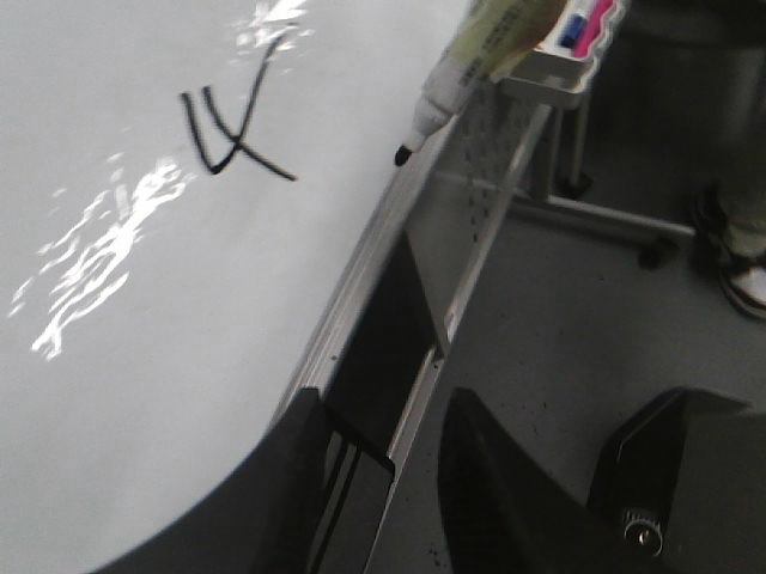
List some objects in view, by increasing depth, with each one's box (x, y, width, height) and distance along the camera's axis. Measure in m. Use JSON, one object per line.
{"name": "white whiteboard", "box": [0, 0, 467, 574], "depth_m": 0.250}
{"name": "pink marker", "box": [572, 0, 42, 59], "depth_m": 0.530}
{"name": "shoe", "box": [692, 185, 74, 135], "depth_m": 1.069}

